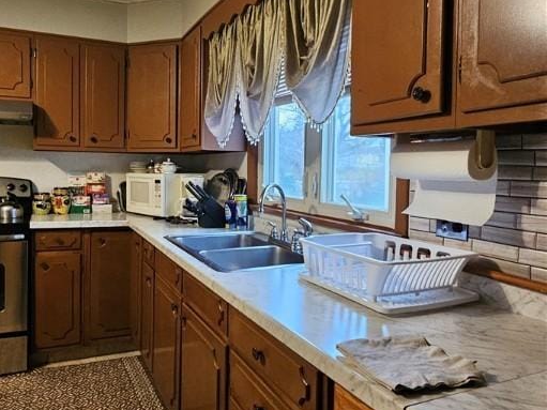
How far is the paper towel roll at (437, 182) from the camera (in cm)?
119.9
